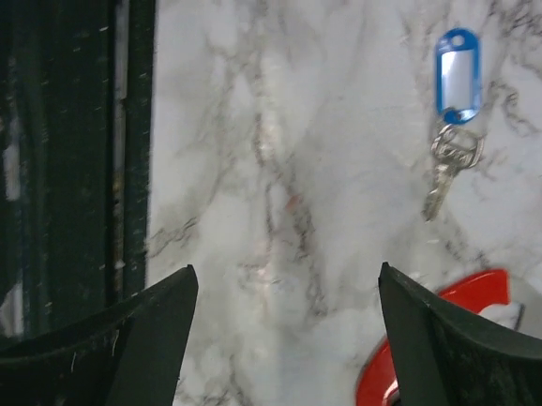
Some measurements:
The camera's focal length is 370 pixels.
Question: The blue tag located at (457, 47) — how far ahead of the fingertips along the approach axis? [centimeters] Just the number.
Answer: 11.5

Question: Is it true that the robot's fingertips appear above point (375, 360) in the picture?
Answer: yes

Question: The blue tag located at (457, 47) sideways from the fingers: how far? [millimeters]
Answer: 88 right

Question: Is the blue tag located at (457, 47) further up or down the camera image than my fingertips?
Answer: up

